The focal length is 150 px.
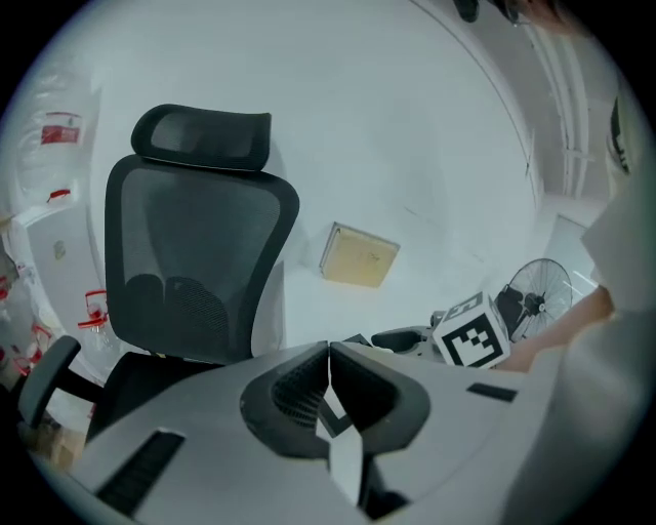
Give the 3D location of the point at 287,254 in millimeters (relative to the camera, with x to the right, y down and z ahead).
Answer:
(-138, -29, 515)

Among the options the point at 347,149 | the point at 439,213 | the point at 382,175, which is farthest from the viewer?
the point at 439,213

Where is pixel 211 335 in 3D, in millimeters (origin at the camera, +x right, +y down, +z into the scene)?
(-314, 195, 337)

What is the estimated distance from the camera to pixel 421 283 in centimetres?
74.9

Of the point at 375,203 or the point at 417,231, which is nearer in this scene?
the point at 375,203

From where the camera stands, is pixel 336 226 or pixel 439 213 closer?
pixel 336 226

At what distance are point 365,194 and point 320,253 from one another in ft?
0.840

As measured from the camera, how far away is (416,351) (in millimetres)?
179

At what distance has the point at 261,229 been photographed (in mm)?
337

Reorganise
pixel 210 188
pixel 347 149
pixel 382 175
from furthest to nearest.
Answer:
1. pixel 382 175
2. pixel 347 149
3. pixel 210 188

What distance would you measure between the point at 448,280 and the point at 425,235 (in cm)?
42.3

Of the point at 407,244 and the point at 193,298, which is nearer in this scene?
the point at 193,298

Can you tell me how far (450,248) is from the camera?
0.699m

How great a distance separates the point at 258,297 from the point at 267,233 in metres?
0.161

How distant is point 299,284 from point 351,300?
184 mm

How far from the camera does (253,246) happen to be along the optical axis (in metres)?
0.339

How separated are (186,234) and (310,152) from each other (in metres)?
0.393

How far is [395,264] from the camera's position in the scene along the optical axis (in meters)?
0.644

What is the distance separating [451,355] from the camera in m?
0.128

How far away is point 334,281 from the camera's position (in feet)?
1.665

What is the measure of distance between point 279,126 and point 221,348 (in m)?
0.638

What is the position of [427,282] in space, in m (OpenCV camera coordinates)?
(0.548, 0.106, 0.765)

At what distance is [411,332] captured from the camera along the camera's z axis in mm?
238
